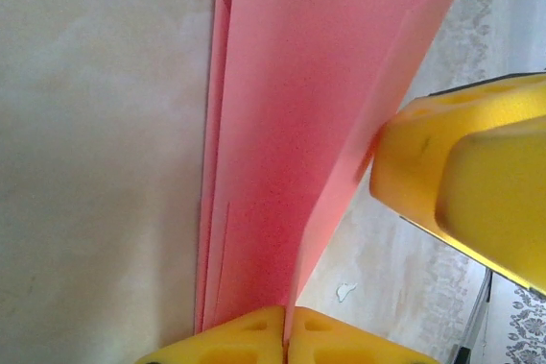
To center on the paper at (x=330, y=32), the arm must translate right.
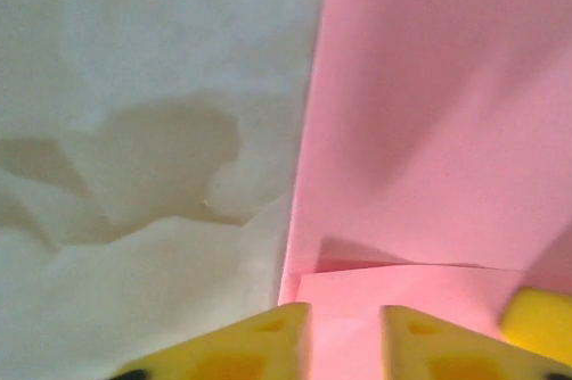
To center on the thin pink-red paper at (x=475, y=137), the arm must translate right.
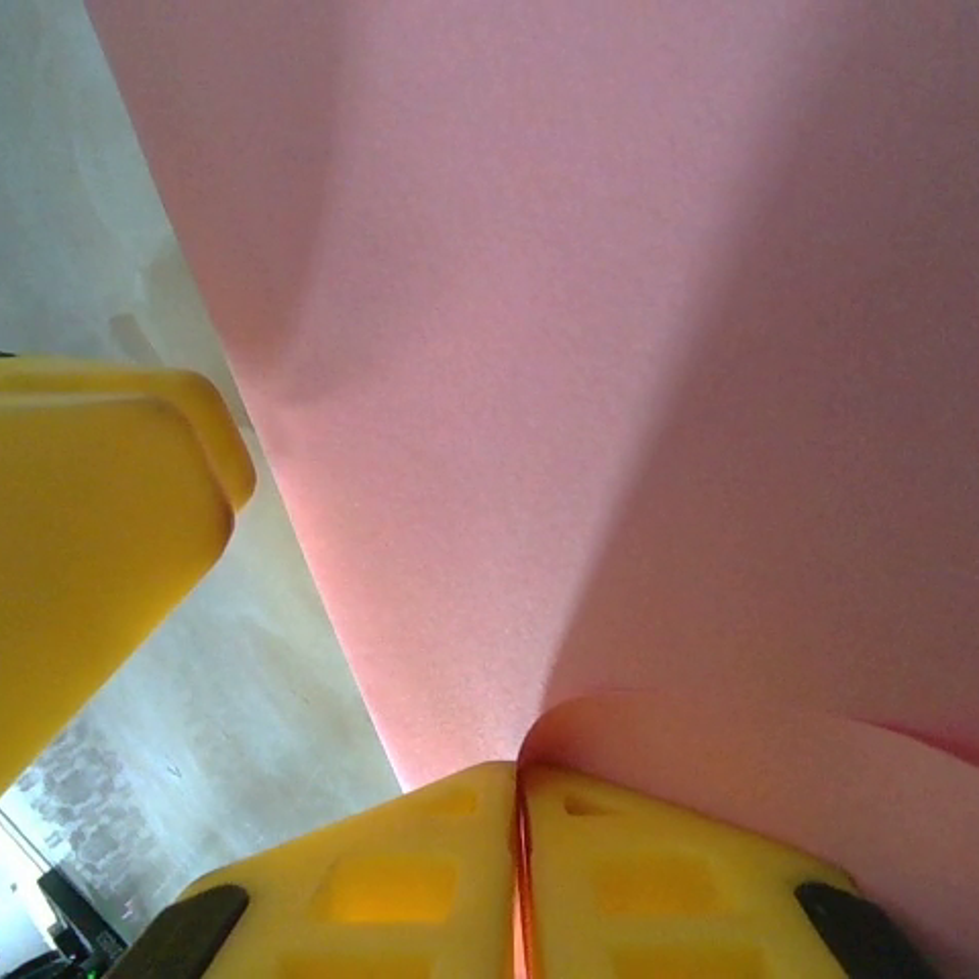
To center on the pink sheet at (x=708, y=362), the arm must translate right.
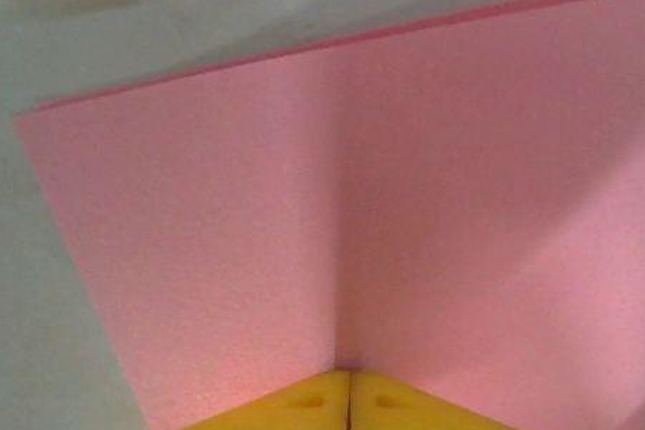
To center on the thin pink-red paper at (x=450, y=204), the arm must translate right.
